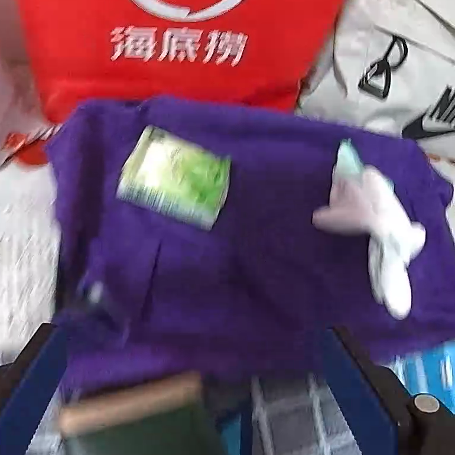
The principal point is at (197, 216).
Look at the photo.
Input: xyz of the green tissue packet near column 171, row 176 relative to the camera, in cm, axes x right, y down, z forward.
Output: (-1.5, -3.9, 25.4)
